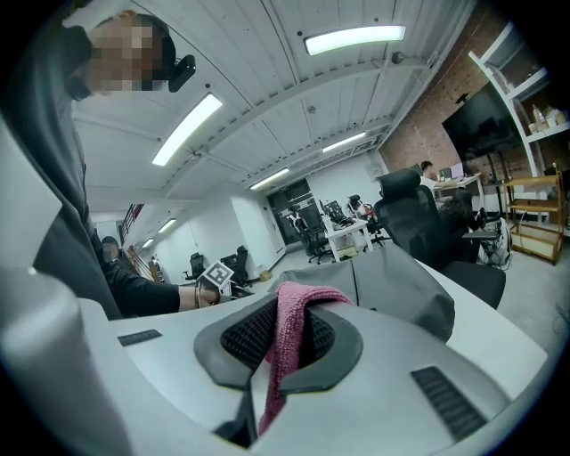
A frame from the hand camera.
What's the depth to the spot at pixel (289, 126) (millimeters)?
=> Around 2409 millimeters.
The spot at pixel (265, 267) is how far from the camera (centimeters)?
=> Estimated at 384 centimeters.
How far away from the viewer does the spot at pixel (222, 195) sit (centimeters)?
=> 358 centimeters or so.
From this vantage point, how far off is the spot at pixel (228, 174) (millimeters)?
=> I'd say 3364 millimeters.
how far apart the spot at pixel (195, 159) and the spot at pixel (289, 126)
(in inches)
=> 77 inches or so.
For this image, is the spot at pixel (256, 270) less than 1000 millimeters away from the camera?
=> Nope.
